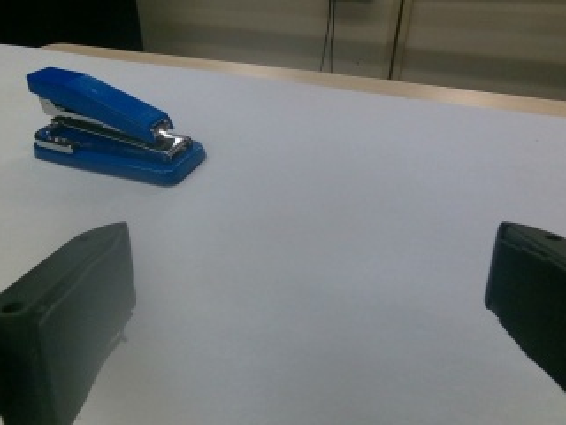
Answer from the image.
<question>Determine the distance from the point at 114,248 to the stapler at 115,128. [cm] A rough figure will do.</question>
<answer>About 21cm, straight-line.</answer>
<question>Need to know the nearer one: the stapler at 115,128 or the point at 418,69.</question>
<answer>I'd say the stapler at 115,128.</answer>
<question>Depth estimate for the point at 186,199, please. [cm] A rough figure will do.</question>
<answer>Somewhere near 25cm.</answer>
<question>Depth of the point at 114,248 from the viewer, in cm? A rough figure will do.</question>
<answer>Somewhere near 8cm.</answer>
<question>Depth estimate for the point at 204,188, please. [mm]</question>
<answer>The depth is 258mm.</answer>
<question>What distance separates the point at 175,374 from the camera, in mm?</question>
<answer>156mm, roughly.</answer>
